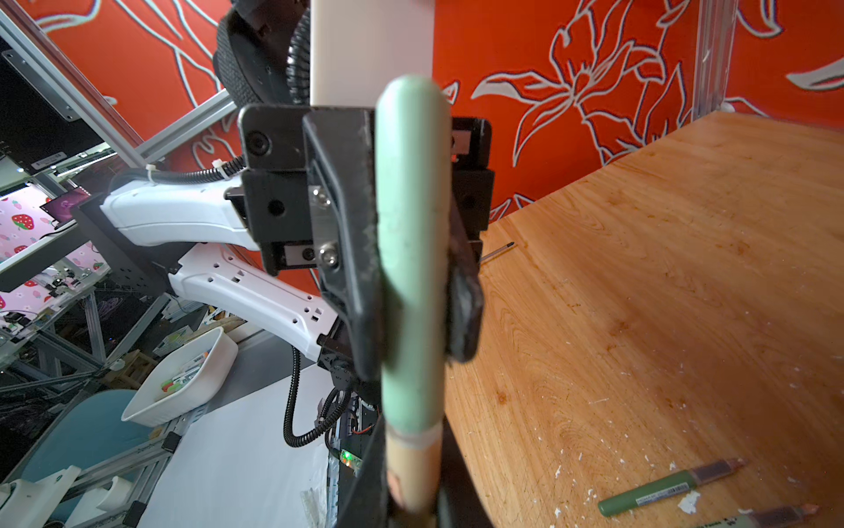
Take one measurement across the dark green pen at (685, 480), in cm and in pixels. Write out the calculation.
Real size ≈ 12.4 cm
Endpoints: (599, 509), (744, 461)
Size in the image = √((744 − 599)² + (509 − 461)²) = 153 px
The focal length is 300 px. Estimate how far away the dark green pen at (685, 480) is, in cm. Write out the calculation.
Depth = focal length × real size / size in the image = 300 × 12.4 / 153 = 24.3 cm
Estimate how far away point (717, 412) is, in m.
0.278
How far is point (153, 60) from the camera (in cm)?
47.4
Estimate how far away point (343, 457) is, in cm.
39.7
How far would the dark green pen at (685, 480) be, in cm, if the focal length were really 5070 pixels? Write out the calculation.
Depth = focal length × real size / size in the image = 5070 × 12.4 / 153 = 410.9 cm
